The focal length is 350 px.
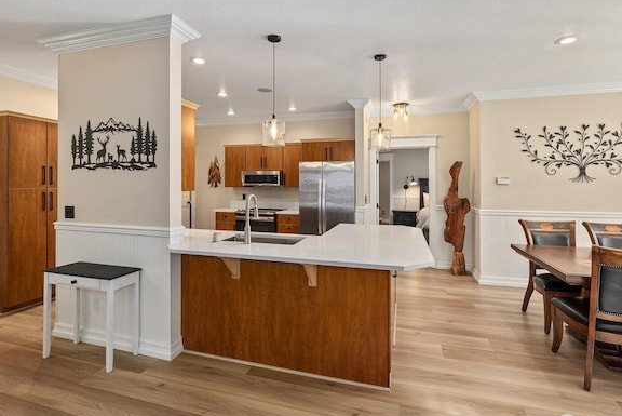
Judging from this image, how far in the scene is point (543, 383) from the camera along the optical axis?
2315 mm

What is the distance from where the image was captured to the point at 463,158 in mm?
5460

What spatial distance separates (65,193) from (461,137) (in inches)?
204

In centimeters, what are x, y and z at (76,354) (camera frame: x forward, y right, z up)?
(267, -181, -113)

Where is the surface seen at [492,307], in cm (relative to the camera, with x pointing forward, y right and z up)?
(380, 199, -109)

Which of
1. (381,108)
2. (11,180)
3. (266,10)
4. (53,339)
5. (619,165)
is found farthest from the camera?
(381,108)

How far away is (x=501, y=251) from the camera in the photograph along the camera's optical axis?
4.72 m

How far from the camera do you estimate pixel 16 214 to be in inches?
140

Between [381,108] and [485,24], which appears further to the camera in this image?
[381,108]

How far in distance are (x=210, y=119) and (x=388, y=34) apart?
4.37 metres

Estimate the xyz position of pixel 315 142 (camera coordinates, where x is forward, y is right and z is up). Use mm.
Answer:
(5398, 75, 1021)

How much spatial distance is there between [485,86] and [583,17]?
5.88 feet

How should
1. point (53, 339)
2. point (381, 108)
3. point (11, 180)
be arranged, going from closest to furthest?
point (53, 339), point (11, 180), point (381, 108)

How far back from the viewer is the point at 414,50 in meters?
3.21

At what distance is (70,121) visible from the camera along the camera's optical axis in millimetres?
2912

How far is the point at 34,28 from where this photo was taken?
2.76 meters

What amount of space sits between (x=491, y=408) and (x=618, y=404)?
2.56ft

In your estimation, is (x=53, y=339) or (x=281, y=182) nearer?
(x=53, y=339)

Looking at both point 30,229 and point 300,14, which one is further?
point 30,229

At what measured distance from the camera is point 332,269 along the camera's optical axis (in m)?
2.33

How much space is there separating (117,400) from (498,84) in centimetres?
492

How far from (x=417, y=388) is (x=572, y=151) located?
3921mm

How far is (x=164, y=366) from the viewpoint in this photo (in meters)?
2.51
